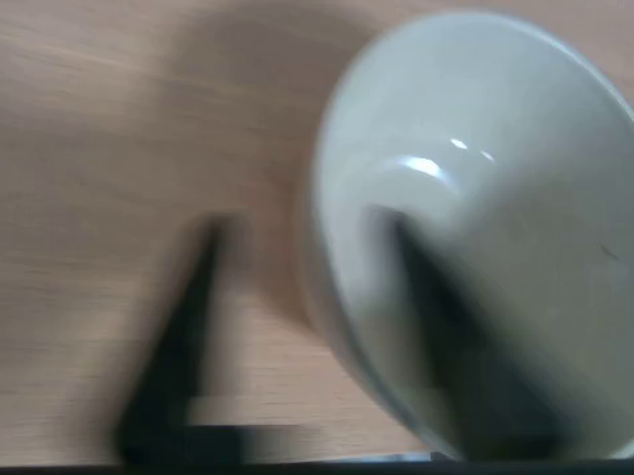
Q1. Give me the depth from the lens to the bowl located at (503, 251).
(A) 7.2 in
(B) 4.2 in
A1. (A)

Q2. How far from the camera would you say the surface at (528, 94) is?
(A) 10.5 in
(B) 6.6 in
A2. (B)

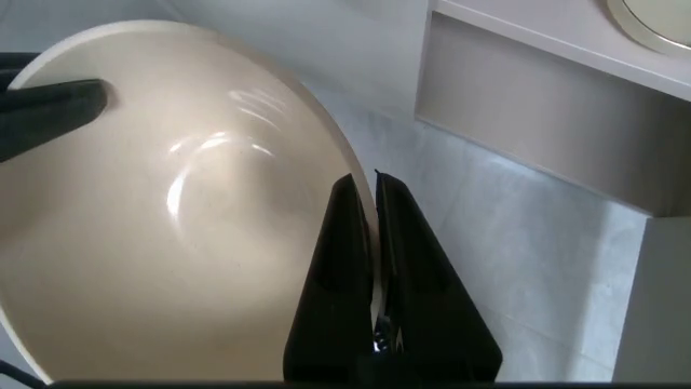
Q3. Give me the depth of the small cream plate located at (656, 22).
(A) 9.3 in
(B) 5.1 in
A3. (A)

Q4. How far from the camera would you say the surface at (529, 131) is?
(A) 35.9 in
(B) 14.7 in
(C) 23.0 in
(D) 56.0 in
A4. (C)

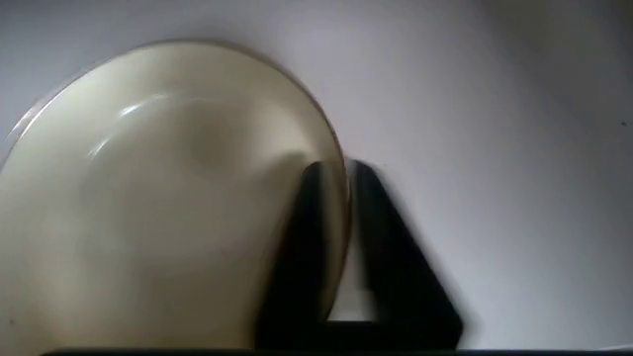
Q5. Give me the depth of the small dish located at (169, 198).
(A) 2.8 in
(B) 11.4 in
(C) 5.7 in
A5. (C)

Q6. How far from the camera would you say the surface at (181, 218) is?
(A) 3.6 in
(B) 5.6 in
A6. (B)

